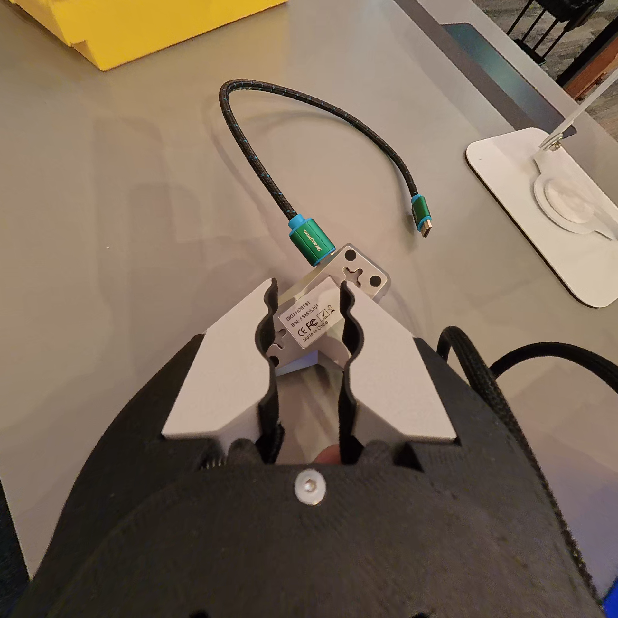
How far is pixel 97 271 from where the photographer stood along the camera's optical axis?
0.579 ft

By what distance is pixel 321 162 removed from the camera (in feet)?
0.834

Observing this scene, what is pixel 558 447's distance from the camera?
7.99 inches

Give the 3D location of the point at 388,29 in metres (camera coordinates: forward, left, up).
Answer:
(0.368, -0.113, 0.396)

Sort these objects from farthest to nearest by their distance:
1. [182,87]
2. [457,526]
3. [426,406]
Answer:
[182,87]
[426,406]
[457,526]

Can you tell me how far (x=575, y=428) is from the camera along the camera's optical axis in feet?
0.694

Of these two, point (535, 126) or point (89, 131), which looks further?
point (535, 126)

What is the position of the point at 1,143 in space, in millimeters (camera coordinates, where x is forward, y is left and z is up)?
(192, 229, 123)

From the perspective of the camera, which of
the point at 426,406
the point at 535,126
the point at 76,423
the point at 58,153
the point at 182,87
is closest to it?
the point at 426,406

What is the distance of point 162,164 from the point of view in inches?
8.49

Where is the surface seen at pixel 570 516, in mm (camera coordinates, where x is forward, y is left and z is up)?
(186, -188, -149)

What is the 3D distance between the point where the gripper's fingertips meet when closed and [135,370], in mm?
121

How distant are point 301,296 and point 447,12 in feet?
1.952

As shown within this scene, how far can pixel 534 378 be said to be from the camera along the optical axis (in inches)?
8.67

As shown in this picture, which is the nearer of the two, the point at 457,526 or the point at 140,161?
the point at 457,526

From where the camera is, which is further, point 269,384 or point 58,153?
point 58,153

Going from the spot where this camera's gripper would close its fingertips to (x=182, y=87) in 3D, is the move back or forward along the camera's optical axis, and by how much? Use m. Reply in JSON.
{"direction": "forward", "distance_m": 0.097}

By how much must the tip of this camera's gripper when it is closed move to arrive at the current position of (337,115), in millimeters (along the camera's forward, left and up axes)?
(122, -29, 191)

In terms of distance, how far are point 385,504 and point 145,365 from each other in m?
0.165

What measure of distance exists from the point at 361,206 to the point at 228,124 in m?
0.128

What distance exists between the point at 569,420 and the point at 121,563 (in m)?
0.304

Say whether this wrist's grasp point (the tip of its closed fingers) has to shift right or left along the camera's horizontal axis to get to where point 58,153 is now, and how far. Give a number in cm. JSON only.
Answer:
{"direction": "left", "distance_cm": 19.3}

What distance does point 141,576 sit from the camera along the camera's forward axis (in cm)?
3.9

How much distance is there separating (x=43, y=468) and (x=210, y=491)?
0.158 m

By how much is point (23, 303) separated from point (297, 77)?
1.088ft

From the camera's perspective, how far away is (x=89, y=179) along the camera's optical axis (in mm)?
198

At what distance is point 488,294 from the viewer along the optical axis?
0.791 ft
